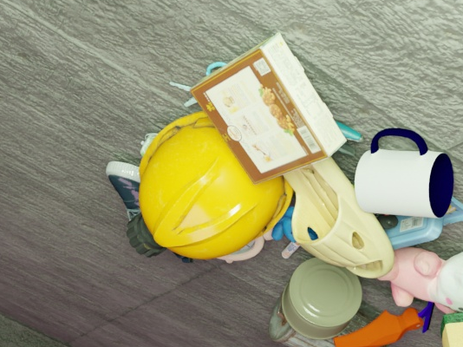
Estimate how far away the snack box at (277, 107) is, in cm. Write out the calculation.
Edge pixels: (235, 59), (302, 167)
Physical size across the view ≈ 14.8 cm
Size in the image = √((302 - 235)² + (167 - 59)²) = 127 px
Focal length ≈ 800 px
Depth = focal length × physical size / size in the image = 800 × 14.8 / 127 = 93.2 cm
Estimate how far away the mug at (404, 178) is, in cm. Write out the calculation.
Edge pixels: (355, 174), (453, 174)
Physical size across the view ≈ 12.0 cm
Size in the image = 453 - 355 = 98 px
Depth = focal length × physical size / size in the image = 800 × 12.0 / 98 = 98.0 cm
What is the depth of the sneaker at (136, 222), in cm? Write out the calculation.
Edge pixels: (118, 161), (150, 256)
Physical size across the view ≈ 17.1 cm
Size in the image = √((150 - 118)² + (256 - 161)²) = 100 px
Depth = focal length × physical size / size in the image = 800 × 17.1 / 100 = 136.8 cm
